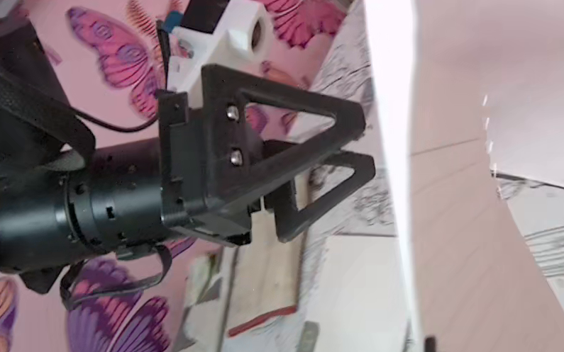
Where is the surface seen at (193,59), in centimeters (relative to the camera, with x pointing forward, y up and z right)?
(29.9, 6.5, -4.7)

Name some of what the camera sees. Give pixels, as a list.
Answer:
- thin white paper sheet [392, 81]

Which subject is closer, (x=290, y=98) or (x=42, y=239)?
(x=290, y=98)

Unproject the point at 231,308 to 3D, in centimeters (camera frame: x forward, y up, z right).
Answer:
(70.5, -16.0, -5.5)

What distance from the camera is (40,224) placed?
28.6 centimetres

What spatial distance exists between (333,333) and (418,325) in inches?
17.52

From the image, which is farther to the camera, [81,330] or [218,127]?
[81,330]

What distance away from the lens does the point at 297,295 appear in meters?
0.597

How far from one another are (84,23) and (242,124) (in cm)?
58.7

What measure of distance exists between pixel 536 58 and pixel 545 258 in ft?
0.636

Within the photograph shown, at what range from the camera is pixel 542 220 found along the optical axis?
0.356 metres

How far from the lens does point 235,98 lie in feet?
0.759

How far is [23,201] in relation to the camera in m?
0.287

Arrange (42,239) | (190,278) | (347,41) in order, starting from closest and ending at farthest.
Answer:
(42,239)
(347,41)
(190,278)

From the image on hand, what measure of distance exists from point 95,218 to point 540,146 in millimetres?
332

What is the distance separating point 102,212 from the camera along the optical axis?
279 mm

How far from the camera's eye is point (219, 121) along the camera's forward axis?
230 mm

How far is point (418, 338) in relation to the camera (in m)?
0.085
